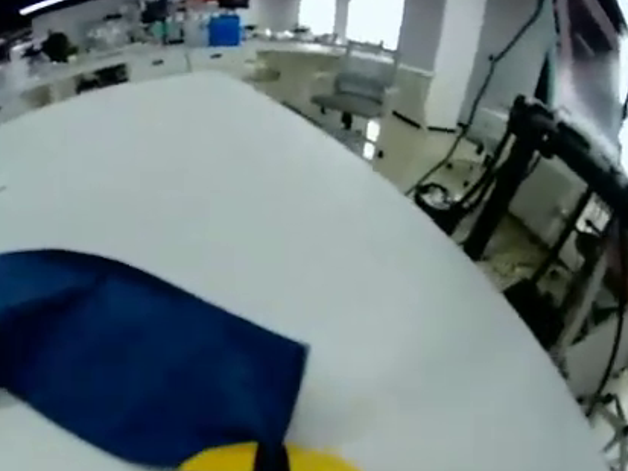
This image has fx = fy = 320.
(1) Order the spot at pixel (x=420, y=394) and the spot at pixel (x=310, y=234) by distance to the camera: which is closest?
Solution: the spot at pixel (x=420, y=394)
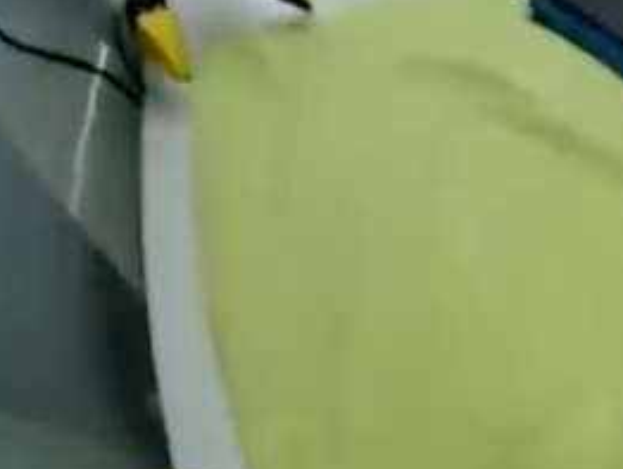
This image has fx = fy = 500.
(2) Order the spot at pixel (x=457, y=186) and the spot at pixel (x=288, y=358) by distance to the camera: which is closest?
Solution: the spot at pixel (x=288, y=358)
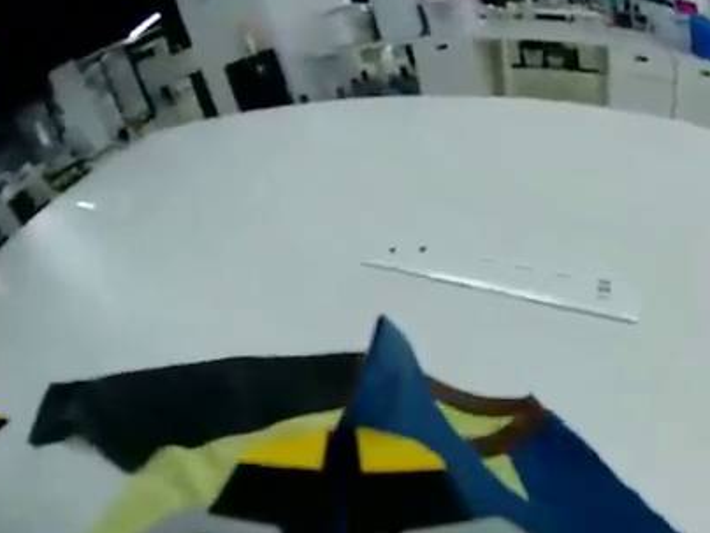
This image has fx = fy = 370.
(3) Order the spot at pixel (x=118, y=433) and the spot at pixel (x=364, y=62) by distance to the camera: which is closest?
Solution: the spot at pixel (x=118, y=433)
